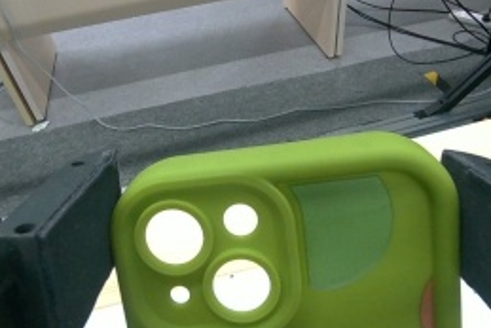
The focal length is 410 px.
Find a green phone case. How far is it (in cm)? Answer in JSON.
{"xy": [287, 241], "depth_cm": 8.8}
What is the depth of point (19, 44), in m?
1.475
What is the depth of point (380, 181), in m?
0.089
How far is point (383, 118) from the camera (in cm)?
139.9
